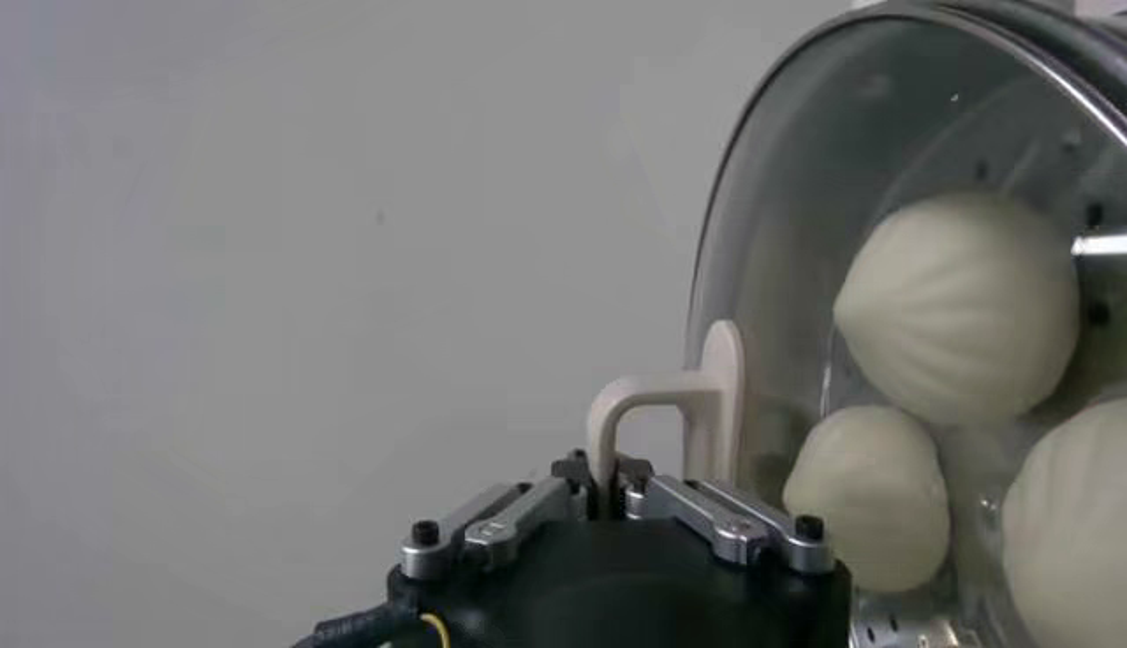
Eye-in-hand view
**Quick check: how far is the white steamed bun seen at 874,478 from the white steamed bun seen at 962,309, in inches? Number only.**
3.3

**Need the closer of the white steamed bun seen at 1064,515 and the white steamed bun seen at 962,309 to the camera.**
white steamed bun seen at 1064,515

